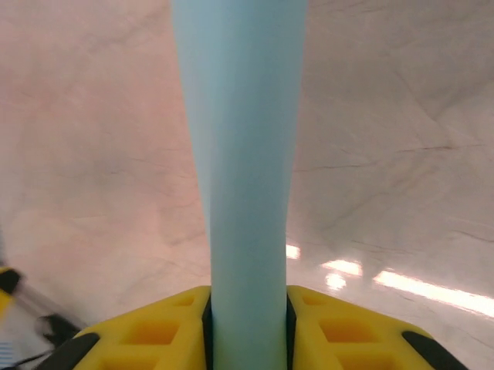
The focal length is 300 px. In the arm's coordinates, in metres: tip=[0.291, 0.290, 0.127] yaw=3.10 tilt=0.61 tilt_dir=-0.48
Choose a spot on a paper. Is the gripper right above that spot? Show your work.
Paper: pixel (243, 154)
Where the gripper would land: (347, 207)
Gap right in the image ≈ 0.007 m (as if seen from straight overhead; perspective puts the point's pixel left of the landing spot)
Gap up in the image ≈ 0.046 m
Image right, in the arm's axes = (cos(yaw), sin(yaw)) = (cos(3.10), sin(3.10)) = (-0.999, 0.042)
Image up, in the arm's axes = (-sin(yaw), cos(yaw)) = (-0.042, -0.999)
Move = gap right · image right + gap up · image up = 0.007 · (-0.999, 0.042) + 0.046 · (-0.042, -0.999) = (-0.009, -0.046) m
Goal = tip + move = (0.291, 0.290) + (-0.009, -0.046) = (0.282, 0.244) m
Length of the move = √((-0.009)² + (-0.046)²) = 0.047 m
Lined up (within 0.02 m)? 0.047 ≥ 0.02, so no
